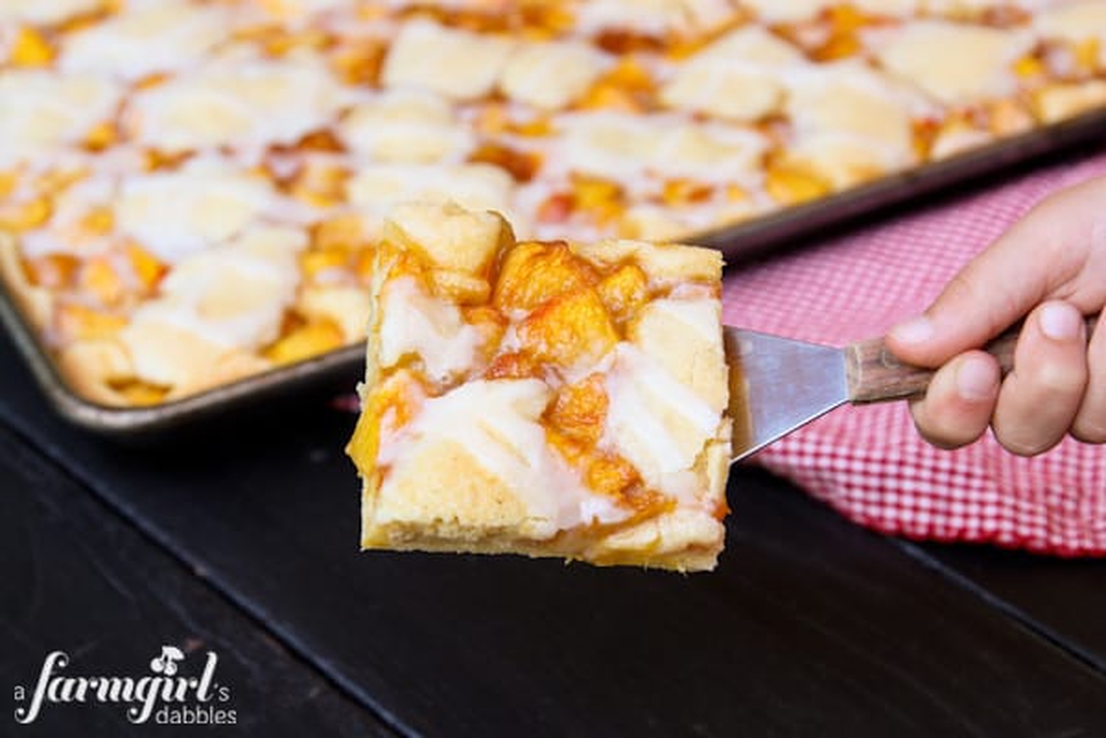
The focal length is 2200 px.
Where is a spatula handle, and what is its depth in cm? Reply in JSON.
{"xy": [905, 377], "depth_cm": 47.3}
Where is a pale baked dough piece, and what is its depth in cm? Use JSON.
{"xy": [522, 419], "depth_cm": 44.8}
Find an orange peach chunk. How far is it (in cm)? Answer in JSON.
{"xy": [568, 329], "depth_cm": 45.7}
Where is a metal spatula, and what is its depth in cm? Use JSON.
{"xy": [817, 380], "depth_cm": 47.0}
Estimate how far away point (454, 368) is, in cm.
45.4
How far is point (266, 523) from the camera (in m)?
0.577
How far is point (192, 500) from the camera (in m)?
0.585
